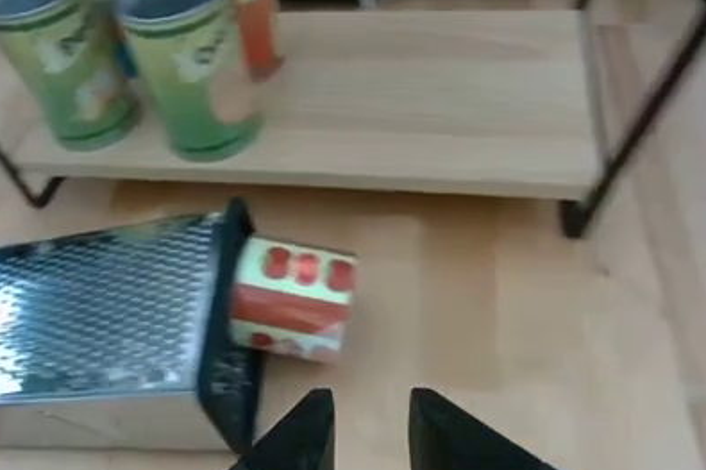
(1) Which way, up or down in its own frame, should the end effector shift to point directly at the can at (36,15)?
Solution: up
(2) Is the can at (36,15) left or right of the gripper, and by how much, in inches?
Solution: left 6.8in
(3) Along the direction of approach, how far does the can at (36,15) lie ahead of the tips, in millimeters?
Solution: about 273mm
